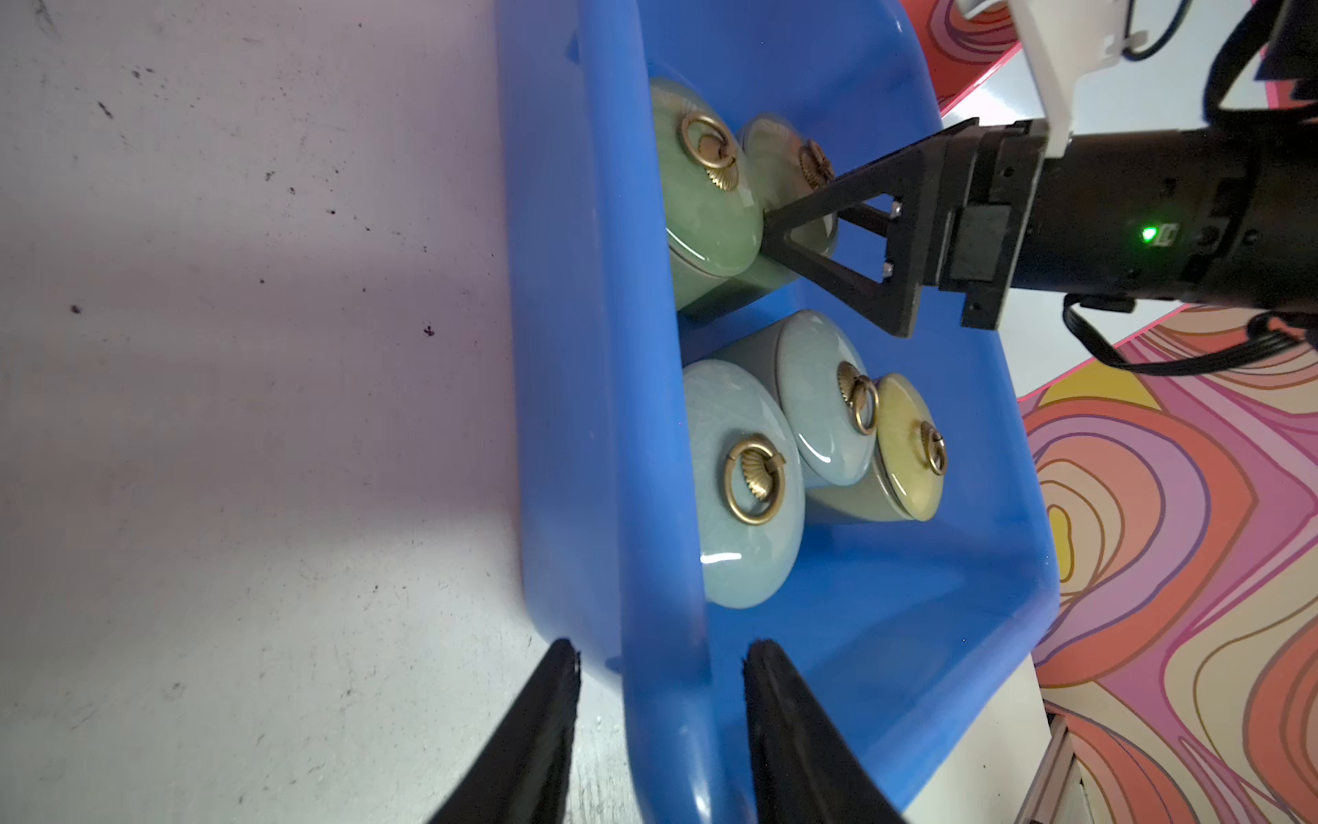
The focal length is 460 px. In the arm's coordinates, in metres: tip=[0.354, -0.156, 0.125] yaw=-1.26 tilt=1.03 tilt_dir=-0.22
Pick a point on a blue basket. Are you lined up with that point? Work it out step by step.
Blue basket: at (908, 613)
Going straight down, the gripper lands at: (661, 666)
Error right in the picture ≈ 0.173 m
Error up in the picture ≈ 0.003 m
Picture right, in the arm's axes = (cos(yaw), sin(yaw)) = (cos(-1.26), sin(-1.26)) = (0.306, -0.952)
Picture up, in the arm's axes = (-sin(yaw), cos(yaw)) = (0.952, 0.306)
Move = error right × picture right + error up × picture up = 0.173 × (0.306, -0.952) + 0.003 × (0.952, 0.306) = (0.056, -0.164) m
Target = tip + move = (0.354, -0.156) + (0.056, -0.164) = (0.410, -0.320) m
Length of the move = √(0.056² + (-0.164)²) = 0.173 m
Lined up (within 0.02 m)? 0.173 ≥ 0.02, so no
